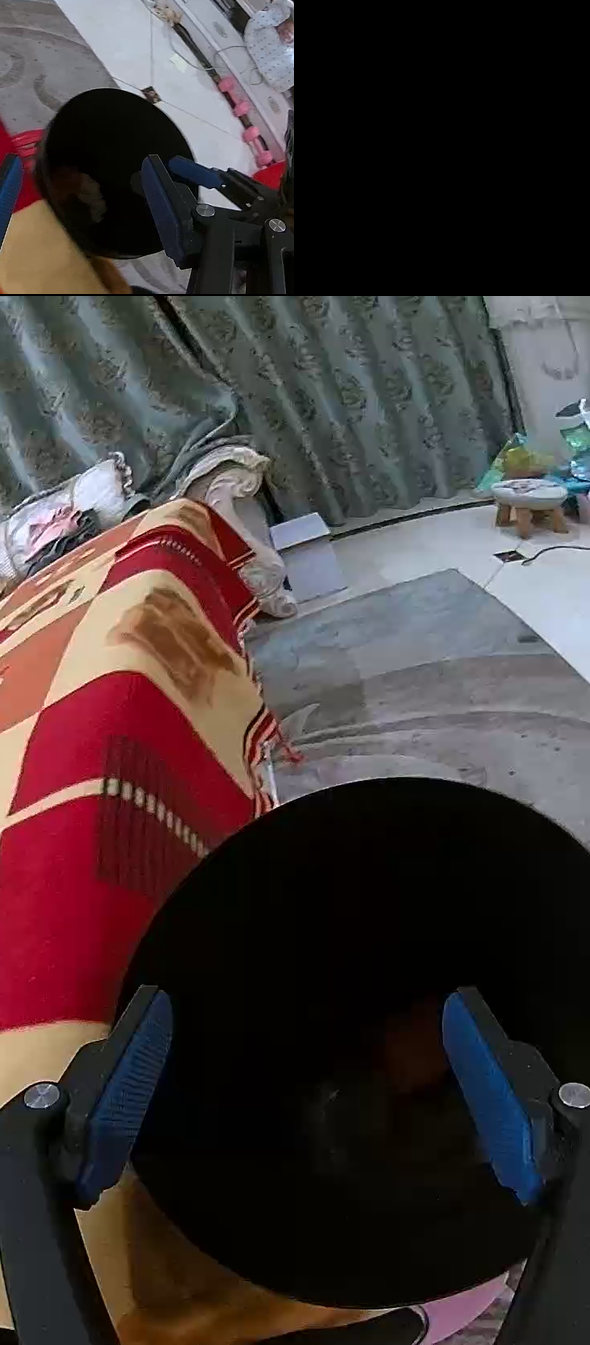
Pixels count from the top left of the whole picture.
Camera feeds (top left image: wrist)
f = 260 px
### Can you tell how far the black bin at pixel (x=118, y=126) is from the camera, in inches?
Approximately 14.8 inches

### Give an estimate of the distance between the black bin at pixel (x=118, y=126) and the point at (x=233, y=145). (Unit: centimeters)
Approximately 125.2 centimeters

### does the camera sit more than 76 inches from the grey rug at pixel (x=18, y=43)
No

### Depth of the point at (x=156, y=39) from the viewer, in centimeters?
Approximately 147.8 centimeters

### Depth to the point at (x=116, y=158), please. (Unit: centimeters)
Approximately 40.6 centimeters

